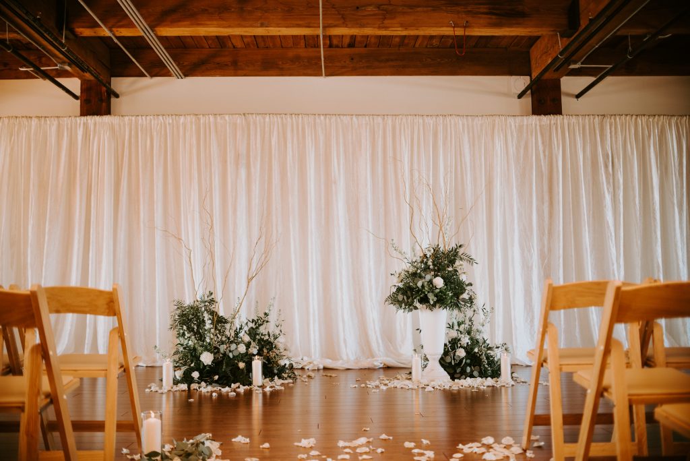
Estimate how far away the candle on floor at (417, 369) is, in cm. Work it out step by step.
Endpoints: (416, 352), (416, 383)
Real size ~ 26.0 cm
Size in the image = 383 - 352 = 31 px
Focal length ~ 580 px
Distance = focal length * real size / size in the image = 580 * 26.0 / 31 = 486.5 cm
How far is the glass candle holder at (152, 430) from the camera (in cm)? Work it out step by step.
Endpoints: (151, 410), (151, 452)
Real size ~ 18.0 cm
Size in the image = 452 - 410 = 42 px
Distance = focal length * real size / size in the image = 580 * 18.0 / 42 = 248.6 cm
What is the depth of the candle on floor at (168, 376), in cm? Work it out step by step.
Endpoints: (168, 359), (168, 390)
Real size ~ 26.3 cm
Size in the image = 390 - 359 = 31 px
Distance = focal length * real size / size in the image = 580 * 26.3 / 31 = 492.1 cm
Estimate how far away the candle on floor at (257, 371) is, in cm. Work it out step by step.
Endpoints: (256, 355), (257, 386)
Real size ~ 26.3 cm
Size in the image = sqrt((257 - 256)**2 + (386 - 355)**2) = 31 px
Distance = focal length * real size / size in the image = 580 * 26.3 / 31 = 492.1 cm
